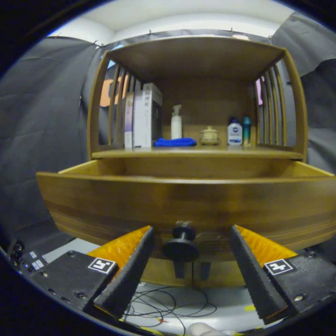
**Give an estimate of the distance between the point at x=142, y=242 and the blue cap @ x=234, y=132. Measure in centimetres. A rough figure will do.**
59

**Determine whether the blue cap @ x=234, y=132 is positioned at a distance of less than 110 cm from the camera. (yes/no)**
Yes

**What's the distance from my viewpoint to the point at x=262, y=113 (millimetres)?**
506

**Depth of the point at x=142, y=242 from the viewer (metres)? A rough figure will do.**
0.12

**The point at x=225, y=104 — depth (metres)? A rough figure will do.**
0.59

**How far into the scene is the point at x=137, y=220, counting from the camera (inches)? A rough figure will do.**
7

